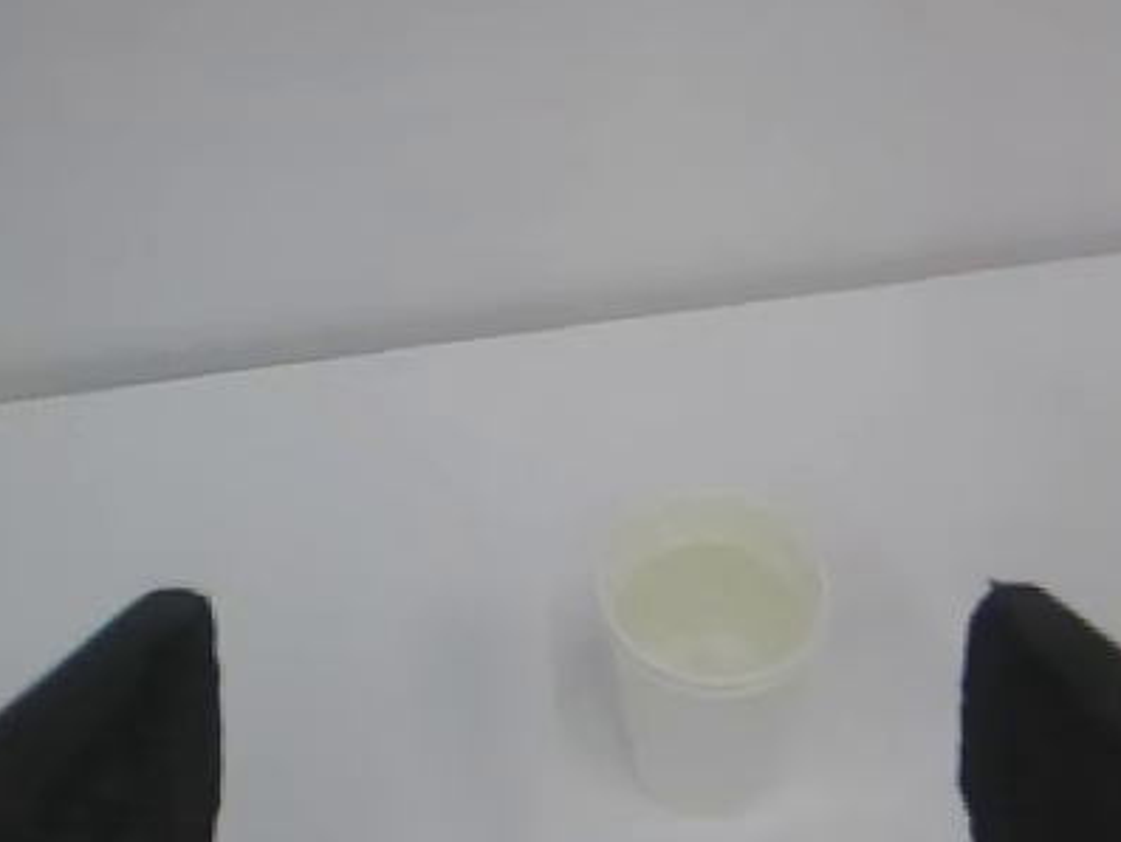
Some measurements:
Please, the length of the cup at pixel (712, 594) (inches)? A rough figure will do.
4 in.
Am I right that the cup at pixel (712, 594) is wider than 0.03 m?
Yes.
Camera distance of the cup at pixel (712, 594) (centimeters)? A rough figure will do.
46 cm.
